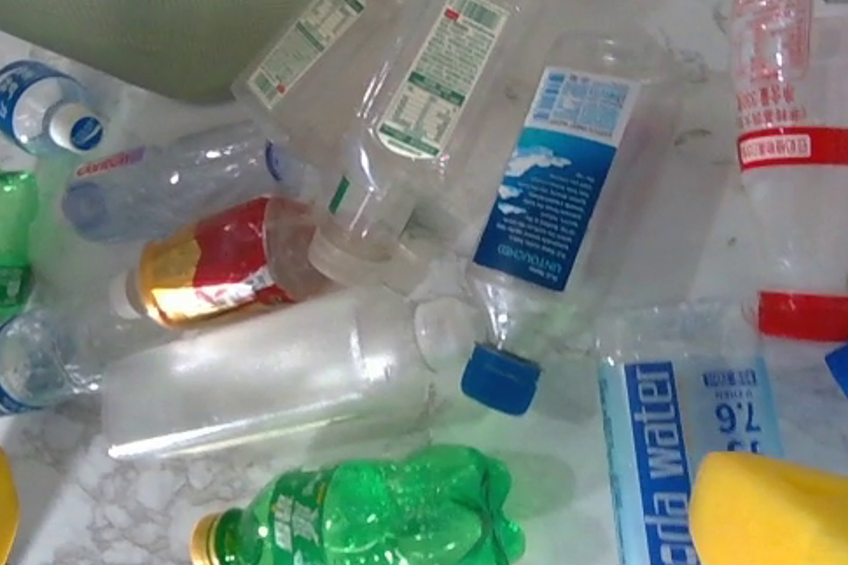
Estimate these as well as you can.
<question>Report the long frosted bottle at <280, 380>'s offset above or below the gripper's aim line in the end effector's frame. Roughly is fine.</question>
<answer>13 centimetres down</answer>
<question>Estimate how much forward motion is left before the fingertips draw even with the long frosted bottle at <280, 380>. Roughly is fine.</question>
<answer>19 centimetres</answer>
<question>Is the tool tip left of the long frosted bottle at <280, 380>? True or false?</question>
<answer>False</answer>
